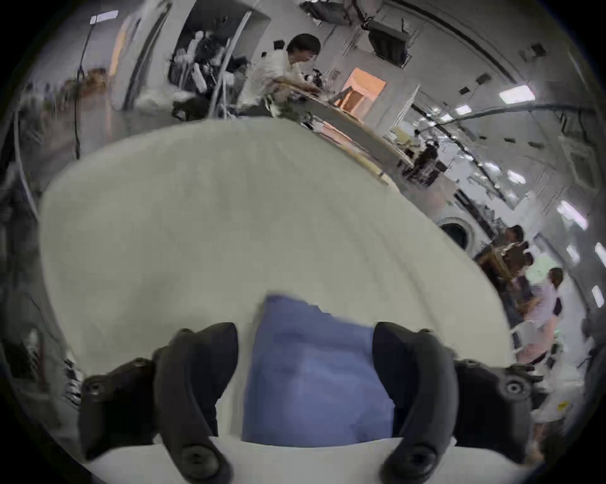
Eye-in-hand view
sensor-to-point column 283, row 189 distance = 31.4 cm
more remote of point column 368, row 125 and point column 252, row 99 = Point column 368, row 125
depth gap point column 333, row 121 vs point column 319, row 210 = 64.6 cm
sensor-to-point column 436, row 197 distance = 123.0 cm
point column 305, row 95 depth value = 86.9 cm
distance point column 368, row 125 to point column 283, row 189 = 603.5 cm
